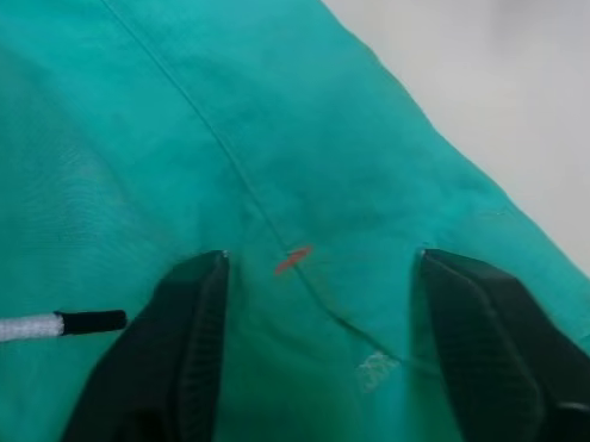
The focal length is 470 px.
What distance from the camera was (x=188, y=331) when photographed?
2.74 inches

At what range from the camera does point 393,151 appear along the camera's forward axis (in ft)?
0.364

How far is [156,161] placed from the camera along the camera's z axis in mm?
107

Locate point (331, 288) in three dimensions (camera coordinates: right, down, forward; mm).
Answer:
(8, 14, 98)

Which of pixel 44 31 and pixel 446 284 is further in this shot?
pixel 44 31

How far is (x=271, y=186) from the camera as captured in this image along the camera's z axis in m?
0.106

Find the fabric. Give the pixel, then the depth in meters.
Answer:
(262,114), 0.111 meters

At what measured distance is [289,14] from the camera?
0.435ft

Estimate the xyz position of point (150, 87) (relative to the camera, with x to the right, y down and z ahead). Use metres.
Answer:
(-0.035, -0.032, 0.114)

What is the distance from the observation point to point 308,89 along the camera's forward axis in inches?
4.57

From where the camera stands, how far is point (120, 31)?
0.393ft

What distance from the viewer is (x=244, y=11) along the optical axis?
0.128m

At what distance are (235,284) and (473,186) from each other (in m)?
0.061

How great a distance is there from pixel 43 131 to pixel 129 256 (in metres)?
0.038

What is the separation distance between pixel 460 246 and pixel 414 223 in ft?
0.042
